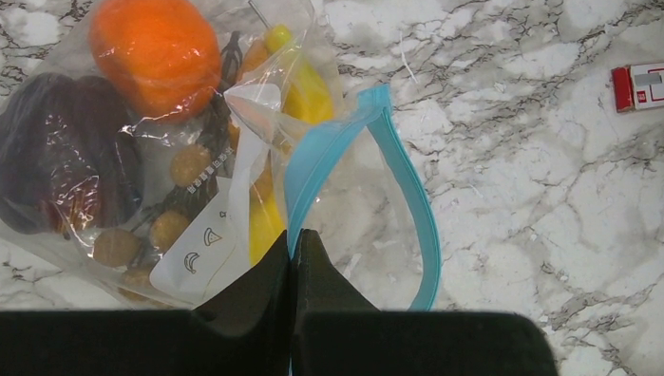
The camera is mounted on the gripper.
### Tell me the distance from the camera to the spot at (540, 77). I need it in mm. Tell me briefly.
339 millimeters or so.

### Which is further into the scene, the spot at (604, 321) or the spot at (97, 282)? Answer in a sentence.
I'd go with the spot at (604, 321).

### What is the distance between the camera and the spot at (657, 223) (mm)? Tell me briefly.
Around 369 millimeters.

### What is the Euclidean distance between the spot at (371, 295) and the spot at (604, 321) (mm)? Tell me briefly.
Just about 211 millimeters.

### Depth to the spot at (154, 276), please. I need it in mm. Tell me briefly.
Somewhere near 233 millimeters.

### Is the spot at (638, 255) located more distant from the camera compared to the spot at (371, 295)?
Yes.

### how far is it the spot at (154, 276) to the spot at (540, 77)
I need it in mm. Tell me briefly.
325 millimeters

